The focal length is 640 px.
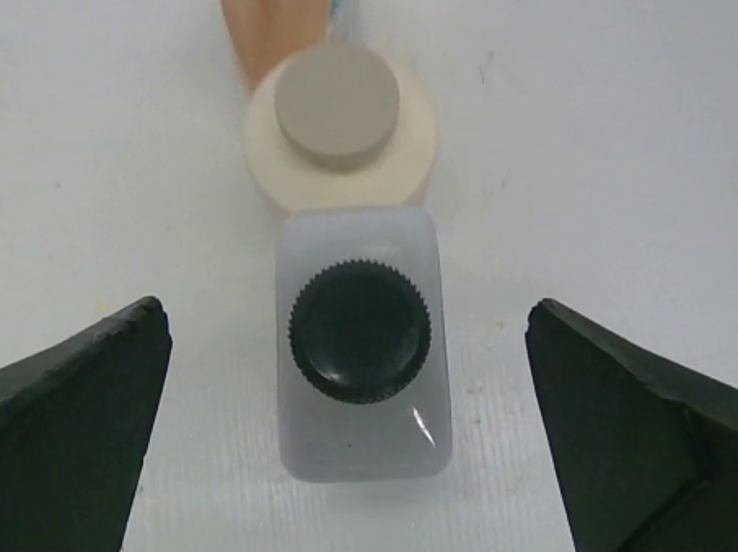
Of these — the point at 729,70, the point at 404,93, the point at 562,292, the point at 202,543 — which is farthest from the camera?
the point at 729,70

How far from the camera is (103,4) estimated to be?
37.1cm

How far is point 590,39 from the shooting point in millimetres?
364

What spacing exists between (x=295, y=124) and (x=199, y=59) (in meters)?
0.204

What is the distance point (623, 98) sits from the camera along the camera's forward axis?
35.6cm

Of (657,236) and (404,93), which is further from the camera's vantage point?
(657,236)

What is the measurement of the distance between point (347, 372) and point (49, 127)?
289 millimetres

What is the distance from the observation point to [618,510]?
0.103 metres

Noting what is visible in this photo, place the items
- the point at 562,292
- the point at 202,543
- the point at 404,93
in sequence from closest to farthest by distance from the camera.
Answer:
the point at 404,93
the point at 202,543
the point at 562,292

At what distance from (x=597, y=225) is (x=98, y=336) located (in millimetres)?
287

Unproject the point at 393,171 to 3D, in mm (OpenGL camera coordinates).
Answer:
(8, 35, -209)

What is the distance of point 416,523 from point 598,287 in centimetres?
15.1

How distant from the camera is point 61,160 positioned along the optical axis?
35.1 centimetres

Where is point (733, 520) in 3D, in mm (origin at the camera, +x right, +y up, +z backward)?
(40, -27, -72)

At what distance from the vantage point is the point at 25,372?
3.84 inches

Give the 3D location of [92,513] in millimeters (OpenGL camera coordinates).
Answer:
(-46, -40, -107)

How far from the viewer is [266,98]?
0.708 feet

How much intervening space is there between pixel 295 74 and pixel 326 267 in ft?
0.232

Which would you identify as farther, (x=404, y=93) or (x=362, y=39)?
(x=362, y=39)

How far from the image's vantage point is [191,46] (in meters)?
0.364

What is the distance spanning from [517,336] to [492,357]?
0.017m

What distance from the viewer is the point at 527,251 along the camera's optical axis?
339 mm

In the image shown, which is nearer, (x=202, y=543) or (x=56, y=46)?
(x=202, y=543)
